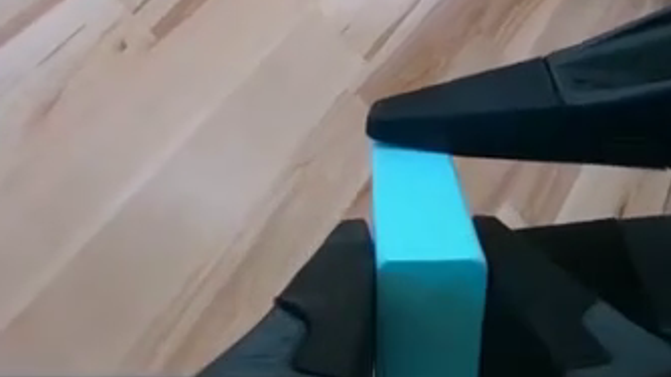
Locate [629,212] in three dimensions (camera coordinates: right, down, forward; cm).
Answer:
(22.3, 1.8, 48.7)

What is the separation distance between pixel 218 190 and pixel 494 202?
18.4cm

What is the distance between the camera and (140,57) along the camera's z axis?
31.9 centimetres

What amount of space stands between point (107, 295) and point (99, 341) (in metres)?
0.020

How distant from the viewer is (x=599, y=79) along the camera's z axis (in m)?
0.117

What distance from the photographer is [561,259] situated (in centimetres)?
14.5

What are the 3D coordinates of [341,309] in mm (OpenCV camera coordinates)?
(1, 13, 74)

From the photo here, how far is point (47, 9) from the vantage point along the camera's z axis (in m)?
0.301

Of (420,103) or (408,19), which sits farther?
(408,19)

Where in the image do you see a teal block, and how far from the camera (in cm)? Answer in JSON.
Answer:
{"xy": [422, 246], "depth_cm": 8.6}

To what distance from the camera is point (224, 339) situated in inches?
12.66

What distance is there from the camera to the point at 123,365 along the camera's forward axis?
0.297m

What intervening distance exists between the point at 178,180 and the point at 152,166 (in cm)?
1.4

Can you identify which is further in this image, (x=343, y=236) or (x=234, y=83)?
(x=234, y=83)

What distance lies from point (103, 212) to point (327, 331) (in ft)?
0.836

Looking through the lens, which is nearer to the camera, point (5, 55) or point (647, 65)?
point (647, 65)

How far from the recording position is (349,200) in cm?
36.7

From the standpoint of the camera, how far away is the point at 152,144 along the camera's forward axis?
31.7cm
